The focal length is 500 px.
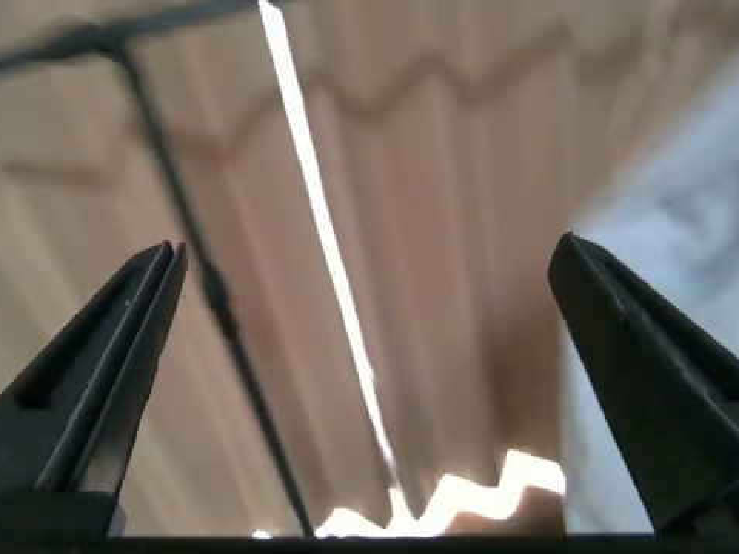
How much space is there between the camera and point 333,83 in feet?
2.227

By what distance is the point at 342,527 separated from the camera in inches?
47.00

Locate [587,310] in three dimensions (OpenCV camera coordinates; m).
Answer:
(0.056, 0.009, 0.136)

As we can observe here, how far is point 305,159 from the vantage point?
0.714 meters

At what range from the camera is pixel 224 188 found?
76.0 centimetres

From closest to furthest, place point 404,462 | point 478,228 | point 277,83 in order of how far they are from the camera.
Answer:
point 277,83 → point 478,228 → point 404,462

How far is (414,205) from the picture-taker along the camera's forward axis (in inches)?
31.96

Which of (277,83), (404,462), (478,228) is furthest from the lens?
(404,462)

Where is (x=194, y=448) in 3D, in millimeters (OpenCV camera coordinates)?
(-348, 341, 976)

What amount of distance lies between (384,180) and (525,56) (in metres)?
0.268

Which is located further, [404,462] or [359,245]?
[404,462]

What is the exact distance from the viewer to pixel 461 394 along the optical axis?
1.036m

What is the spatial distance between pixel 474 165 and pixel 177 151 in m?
0.449

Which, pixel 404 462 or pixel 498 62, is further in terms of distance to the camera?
pixel 404 462

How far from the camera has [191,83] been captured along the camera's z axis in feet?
2.217

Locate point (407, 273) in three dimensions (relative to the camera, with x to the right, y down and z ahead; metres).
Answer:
(0.063, -0.007, 0.874)

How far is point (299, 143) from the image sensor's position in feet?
2.309

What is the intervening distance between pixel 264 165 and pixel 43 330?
452 millimetres

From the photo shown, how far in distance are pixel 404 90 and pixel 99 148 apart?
0.436m

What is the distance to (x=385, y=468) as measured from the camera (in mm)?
1064

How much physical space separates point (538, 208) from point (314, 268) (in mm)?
384

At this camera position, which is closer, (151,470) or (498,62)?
(498,62)

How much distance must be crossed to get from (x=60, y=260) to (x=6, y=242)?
0.079 metres
